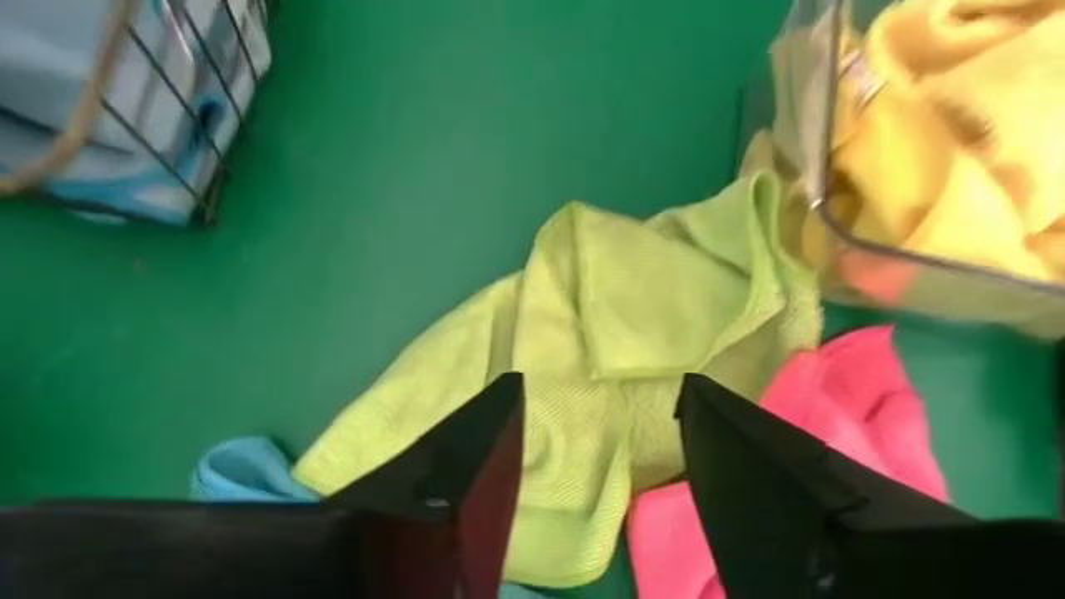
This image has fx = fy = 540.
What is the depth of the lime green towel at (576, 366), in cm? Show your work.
True size: about 13.2 cm
Endpoints: (494, 284), (681, 471)
Apparent size = sqrt((681 - 494)^2 + (471 - 284)^2) = 264 px
Depth = focal length * true size / apparent size = 540 * 13.2 / 264 = 27.0 cm
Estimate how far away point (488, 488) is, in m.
0.07
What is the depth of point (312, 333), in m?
0.26
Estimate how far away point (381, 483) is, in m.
0.06
